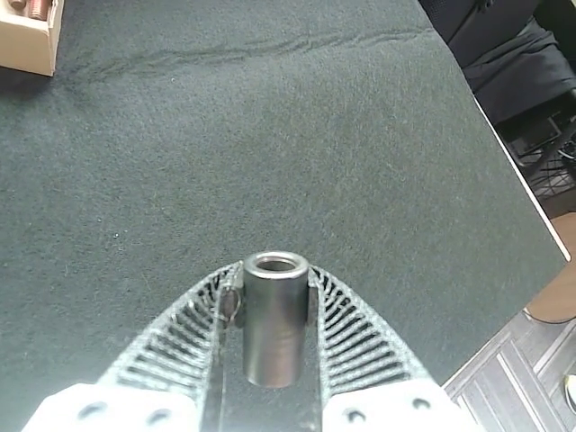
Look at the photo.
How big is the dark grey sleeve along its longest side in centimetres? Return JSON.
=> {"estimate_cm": 4.3}
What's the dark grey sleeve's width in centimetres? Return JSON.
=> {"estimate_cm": 2.0}
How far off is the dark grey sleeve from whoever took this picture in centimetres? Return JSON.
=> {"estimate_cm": 12.3}
